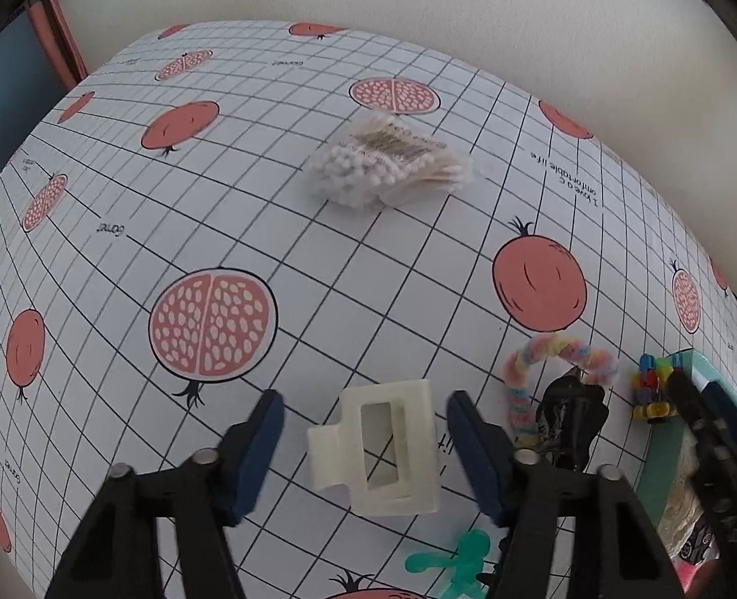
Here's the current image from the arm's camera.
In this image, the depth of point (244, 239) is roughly 15 cm.
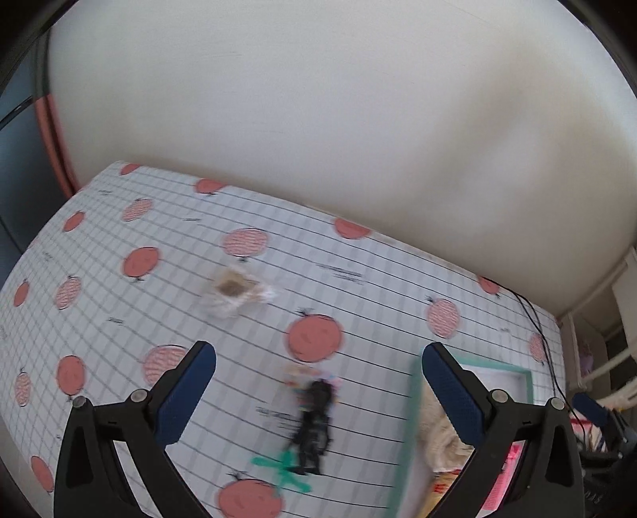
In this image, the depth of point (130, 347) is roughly 23 cm.
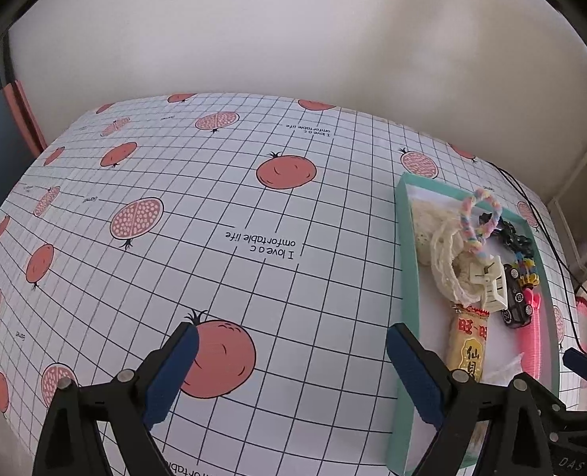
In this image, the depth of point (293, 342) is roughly 17 cm.
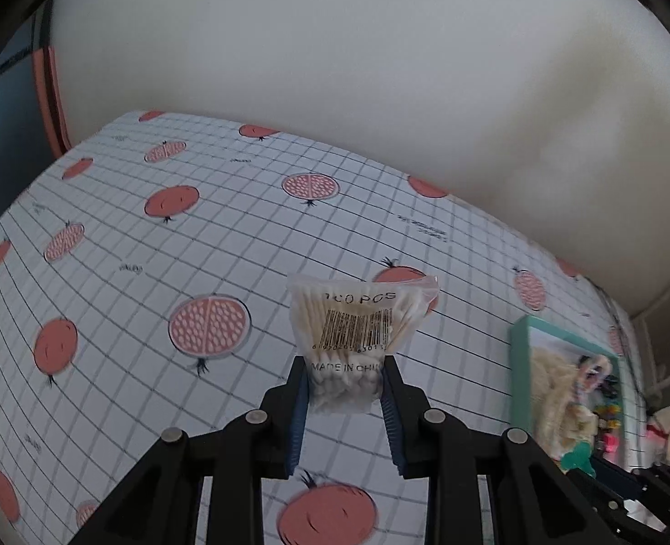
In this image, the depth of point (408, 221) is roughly 33 cm.
